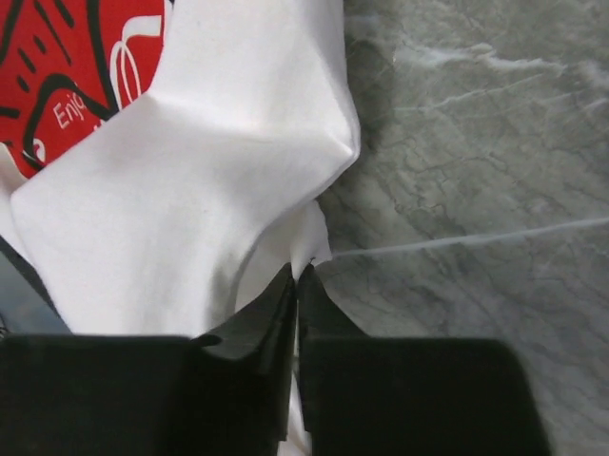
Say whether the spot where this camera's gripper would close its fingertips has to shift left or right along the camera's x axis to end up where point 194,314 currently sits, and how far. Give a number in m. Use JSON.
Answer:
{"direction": "left", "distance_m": 0.034}

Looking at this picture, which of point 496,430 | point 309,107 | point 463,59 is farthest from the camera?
point 309,107

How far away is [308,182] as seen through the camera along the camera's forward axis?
0.12m

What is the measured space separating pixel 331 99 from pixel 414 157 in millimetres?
33

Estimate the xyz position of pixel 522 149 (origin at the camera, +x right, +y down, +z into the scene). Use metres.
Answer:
(0.059, -0.021, 0.104)

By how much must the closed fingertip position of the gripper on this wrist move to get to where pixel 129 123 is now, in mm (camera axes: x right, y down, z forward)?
(-69, -60, 2)

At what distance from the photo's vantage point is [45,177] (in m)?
0.15

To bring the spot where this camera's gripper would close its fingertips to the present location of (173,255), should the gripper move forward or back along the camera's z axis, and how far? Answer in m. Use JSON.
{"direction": "back", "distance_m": 0.019}

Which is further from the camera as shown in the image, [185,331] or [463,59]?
[185,331]

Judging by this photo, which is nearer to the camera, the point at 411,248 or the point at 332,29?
the point at 332,29

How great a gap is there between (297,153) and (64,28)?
14.9 centimetres

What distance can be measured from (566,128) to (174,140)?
0.13 metres

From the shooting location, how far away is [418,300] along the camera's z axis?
0.15m

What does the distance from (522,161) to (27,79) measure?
0.27m

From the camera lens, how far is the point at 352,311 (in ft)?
0.56

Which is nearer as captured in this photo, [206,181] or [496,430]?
[496,430]

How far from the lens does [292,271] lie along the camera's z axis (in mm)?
134

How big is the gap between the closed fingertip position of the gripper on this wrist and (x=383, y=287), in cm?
3.6

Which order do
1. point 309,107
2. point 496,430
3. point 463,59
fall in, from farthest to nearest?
point 309,107
point 463,59
point 496,430

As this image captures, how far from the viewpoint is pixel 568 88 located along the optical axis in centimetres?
9.2

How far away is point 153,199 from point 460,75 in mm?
107

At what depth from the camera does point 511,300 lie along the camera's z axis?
127 mm

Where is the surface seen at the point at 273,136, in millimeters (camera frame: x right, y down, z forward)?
(-14, -32, 132)

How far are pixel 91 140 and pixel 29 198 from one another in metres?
0.03

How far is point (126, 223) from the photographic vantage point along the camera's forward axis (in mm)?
136

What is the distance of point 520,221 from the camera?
4.46 inches

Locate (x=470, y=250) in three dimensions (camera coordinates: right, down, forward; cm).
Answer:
(5.4, 0.8, 12.6)
